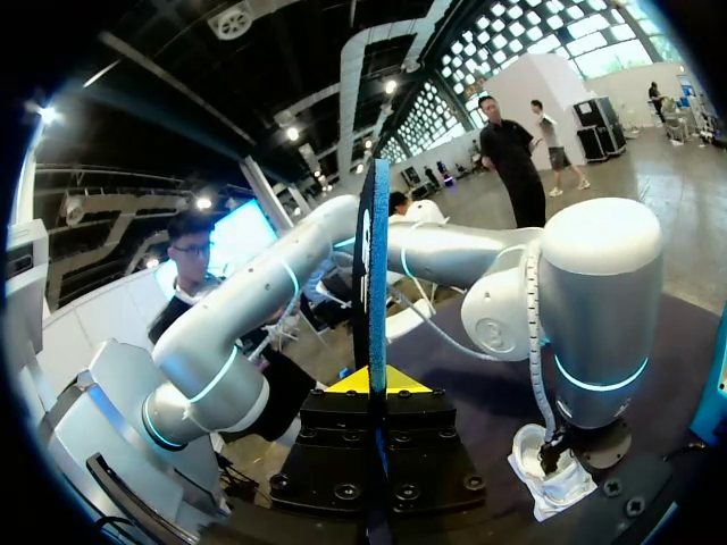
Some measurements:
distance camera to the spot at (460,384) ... 2.0 feet
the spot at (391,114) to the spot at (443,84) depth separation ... 3.2 feet
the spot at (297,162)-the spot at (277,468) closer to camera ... the spot at (277,468)
